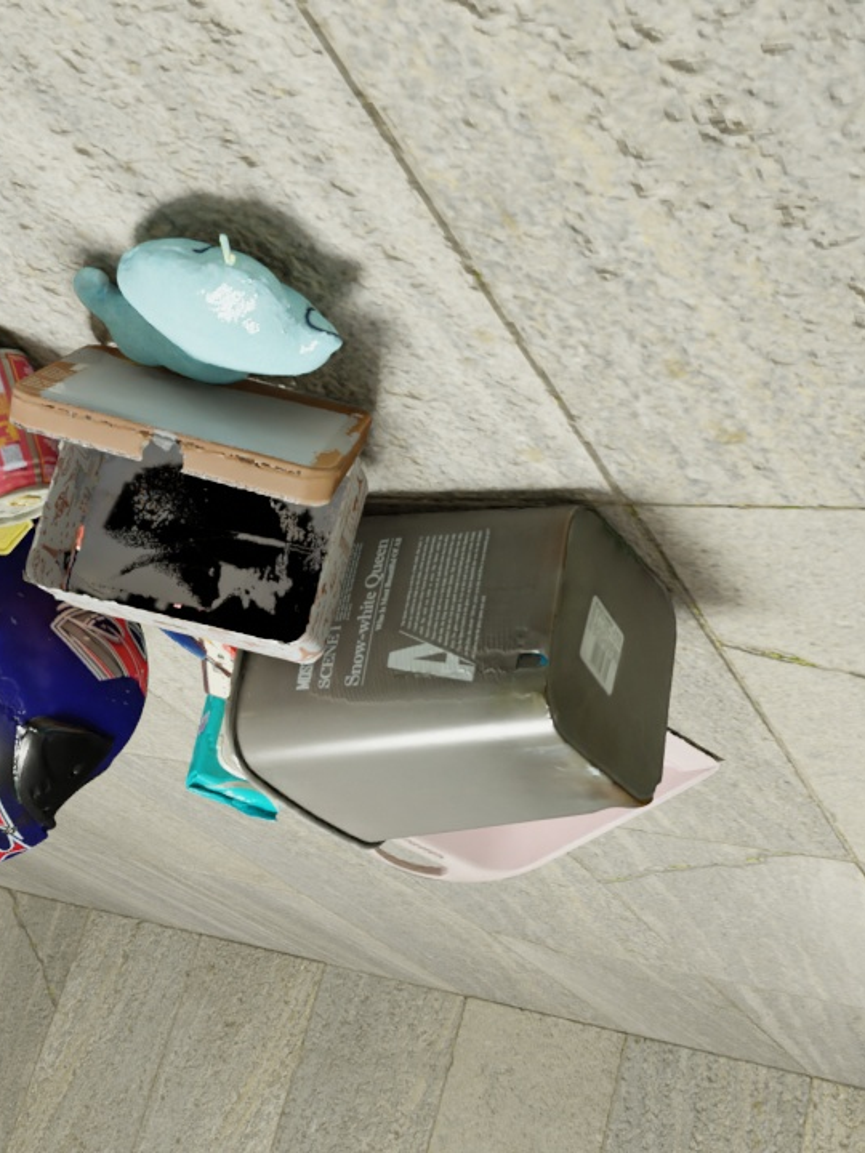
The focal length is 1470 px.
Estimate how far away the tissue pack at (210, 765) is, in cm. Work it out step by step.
Endpoints: (208, 694), (268, 820)
True size ≈ 13.0 cm
Apparent size = √((268 - 208)² + (820 - 694)²) = 140 px
Depth = focal length × true size / apparent size = 1470 × 13.0 / 140 = 136.5 cm
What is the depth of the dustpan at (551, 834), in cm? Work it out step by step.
Endpoints: (412, 872), (715, 756)
True size ≈ 27.3 cm
Apparent size = √((715 - 412)² + (872 - 756)²) = 324 px
Depth = focal length × true size / apparent size = 1470 × 27.3 / 324 = 123.9 cm
